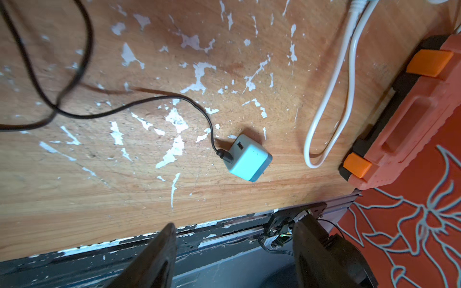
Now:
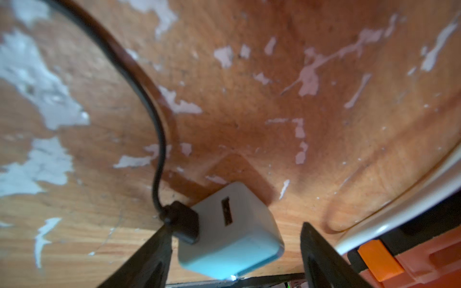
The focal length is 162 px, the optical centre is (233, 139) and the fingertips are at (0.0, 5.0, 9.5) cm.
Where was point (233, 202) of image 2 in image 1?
[241, 141]
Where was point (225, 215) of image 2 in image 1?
[240, 147]
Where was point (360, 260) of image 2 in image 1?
[346, 171]
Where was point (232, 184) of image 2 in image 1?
[239, 136]
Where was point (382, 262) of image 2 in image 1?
[358, 165]
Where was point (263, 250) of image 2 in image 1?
[260, 155]
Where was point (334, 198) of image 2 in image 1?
[296, 131]
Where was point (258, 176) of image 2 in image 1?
[249, 129]
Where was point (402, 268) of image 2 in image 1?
[369, 162]
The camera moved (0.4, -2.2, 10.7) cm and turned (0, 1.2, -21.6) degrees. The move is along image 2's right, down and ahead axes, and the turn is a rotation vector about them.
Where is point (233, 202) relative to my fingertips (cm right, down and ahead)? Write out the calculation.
Match in image 1: (241, 141)
Lens distortion: small
With the camera's turn undone = (241, 141) rotated by (0, -1.2, 21.6) degrees = (236, 143)
Shift in y = 143 - 202 = -59 px
Pixels from centre = 143 - 139 = 4 px
Depth = (focal length × move down - pixels from centre × move ahead) / shift = (162 × (-2.2) - 4 × 10.7) / (-59) = (-356.4 - 42.8) / (-59) = -399.2 / (-59) = 6.8 cm
Right of the camera = (x - centre x) × depth / focal length = (233 - 233) × 6.8 / 162 = 0.0 cm
Down from the camera = (y - centre y) × depth / focal length = (202 - 139) × 6.8 / 162 = 2.6 cm
From the fingertips = (right, down, depth) - fingertips = (0.0, 2.6, 6.8) - (0.0, 5.0, 9.5) = (0.0, -2.4, -2.7) cm
Between the fingers? no
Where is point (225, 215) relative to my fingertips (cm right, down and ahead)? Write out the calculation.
Match in image 1: (240, 147)
Lens distortion: small
With the camera's turn undone = (240, 147) rotated by (0, -1.2, 21.6) degrees = (233, 148)
Shift in y = 148 - 215 = -67 px
Pixels from centre = 148 - 139 = 9 px
Depth = (focal length × move down - pixels from centre × move ahead) / shift = (162 × (-2.2) - 9 × 10.7) / (-67) = (-356.4 - 96.3) / (-67) = -452.7 / (-67) = 6.8 cm
Right of the camera ≈ -0.3 cm
Down from the camera ≈ 3.0 cm
From the fingertips = (right, down, depth) - fingertips = (-0.3, 3.0, 6.8) - (0.0, 5.0, 9.5) = (-0.3, -2.0, -2.7) cm
Between the fingers? no
